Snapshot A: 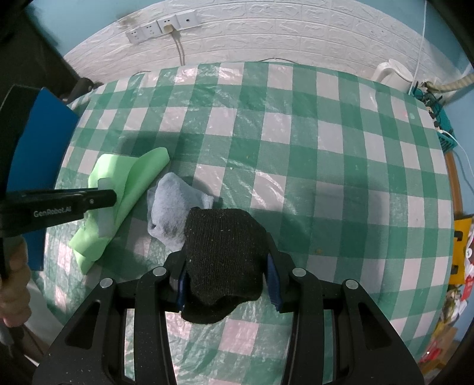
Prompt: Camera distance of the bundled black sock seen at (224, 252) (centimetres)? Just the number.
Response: 8.9

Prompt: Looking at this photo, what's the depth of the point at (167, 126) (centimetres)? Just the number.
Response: 20.1

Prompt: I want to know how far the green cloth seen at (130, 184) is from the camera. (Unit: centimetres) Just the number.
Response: 18.1

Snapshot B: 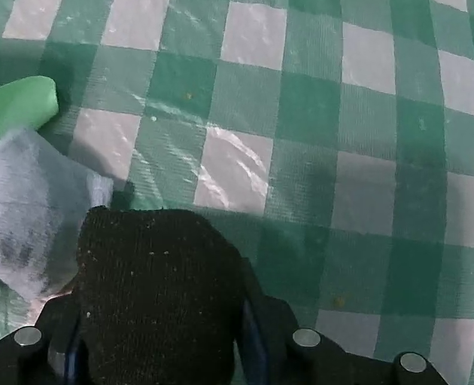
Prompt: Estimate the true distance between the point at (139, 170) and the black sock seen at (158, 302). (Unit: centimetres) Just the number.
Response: 8.2

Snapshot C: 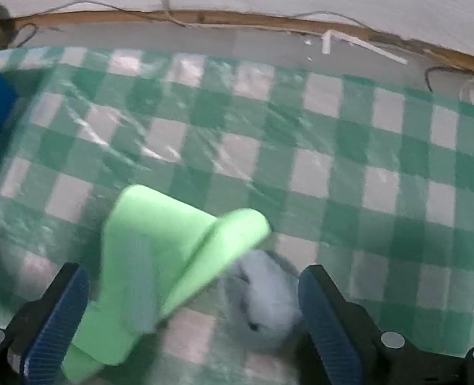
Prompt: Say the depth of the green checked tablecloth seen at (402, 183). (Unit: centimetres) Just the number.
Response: 26.6

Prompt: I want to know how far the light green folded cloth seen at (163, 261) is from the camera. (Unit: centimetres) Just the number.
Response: 23.9

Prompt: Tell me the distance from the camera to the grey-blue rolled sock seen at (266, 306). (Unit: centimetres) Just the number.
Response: 19.6

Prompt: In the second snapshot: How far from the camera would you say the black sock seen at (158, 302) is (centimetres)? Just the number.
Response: 8.5

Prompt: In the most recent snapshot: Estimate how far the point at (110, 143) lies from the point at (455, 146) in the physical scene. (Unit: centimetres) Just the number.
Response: 31.0

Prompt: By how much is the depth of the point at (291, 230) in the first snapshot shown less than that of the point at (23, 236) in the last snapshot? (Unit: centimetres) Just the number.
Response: 7.7

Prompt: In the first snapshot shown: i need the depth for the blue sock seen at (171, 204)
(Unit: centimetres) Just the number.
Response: 13.5

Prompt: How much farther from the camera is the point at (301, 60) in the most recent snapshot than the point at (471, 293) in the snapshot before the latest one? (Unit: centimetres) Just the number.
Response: 63.9

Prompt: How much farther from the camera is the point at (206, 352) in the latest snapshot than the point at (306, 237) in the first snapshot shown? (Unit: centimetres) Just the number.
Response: 7.1

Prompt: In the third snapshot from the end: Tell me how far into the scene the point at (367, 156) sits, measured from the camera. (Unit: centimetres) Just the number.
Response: 15.7

